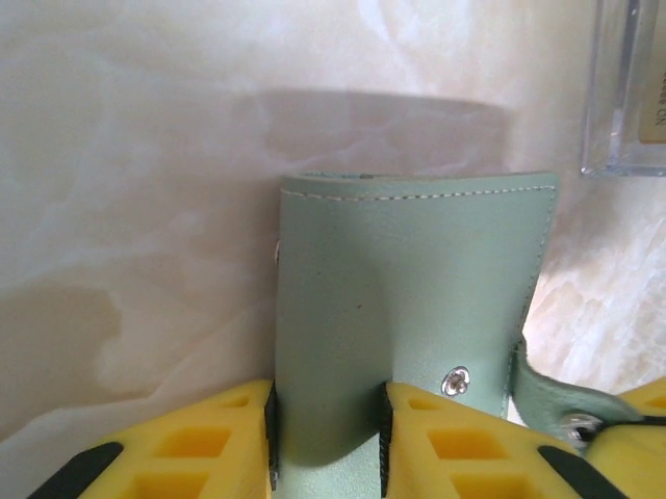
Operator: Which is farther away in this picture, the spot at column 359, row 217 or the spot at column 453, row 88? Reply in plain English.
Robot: For the spot at column 359, row 217 versus the spot at column 453, row 88, the deeper object is the spot at column 453, row 88.
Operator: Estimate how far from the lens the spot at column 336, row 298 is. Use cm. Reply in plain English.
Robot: In camera coordinates, the spot at column 336, row 298 has a depth of 7.5 cm.
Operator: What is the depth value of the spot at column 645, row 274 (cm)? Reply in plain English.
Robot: Along the camera's viewing axis, the spot at column 645, row 274 is 22.0 cm out.
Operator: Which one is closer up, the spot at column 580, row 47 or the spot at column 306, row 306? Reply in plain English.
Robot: Between the spot at column 580, row 47 and the spot at column 306, row 306, the one that comes first in depth is the spot at column 306, row 306.
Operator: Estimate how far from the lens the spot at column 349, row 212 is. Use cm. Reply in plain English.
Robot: From the viewpoint of this photo, the spot at column 349, row 212 is 7.0 cm away.
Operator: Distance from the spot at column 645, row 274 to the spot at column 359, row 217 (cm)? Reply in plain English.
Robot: The distance from the spot at column 359, row 217 to the spot at column 645, row 274 is 22.5 cm.
